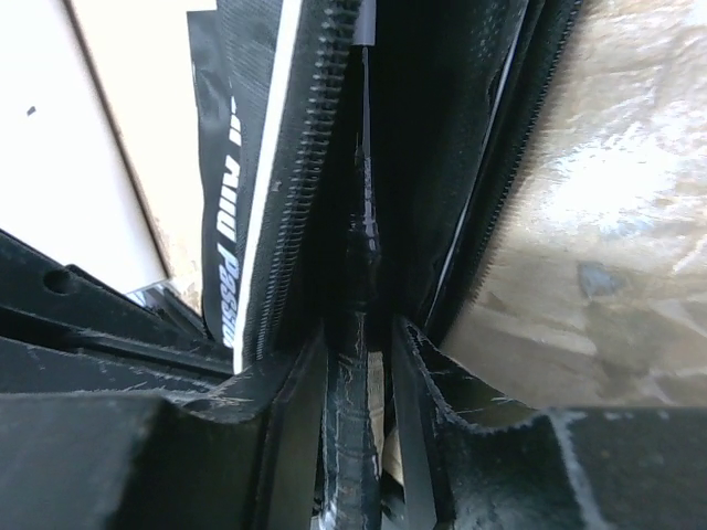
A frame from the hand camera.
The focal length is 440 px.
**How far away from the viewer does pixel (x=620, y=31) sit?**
around 3.1 in

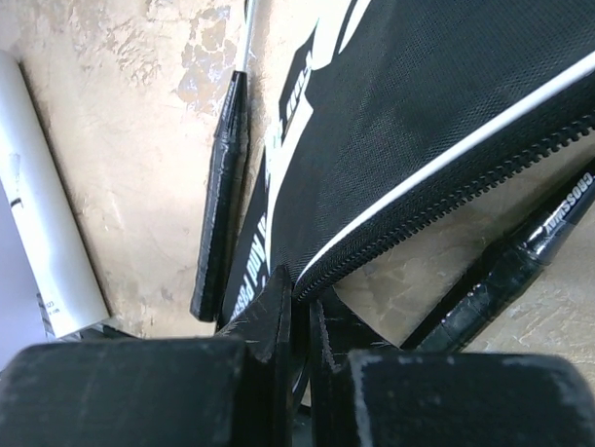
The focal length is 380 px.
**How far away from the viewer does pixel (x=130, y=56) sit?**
around 14.6 in

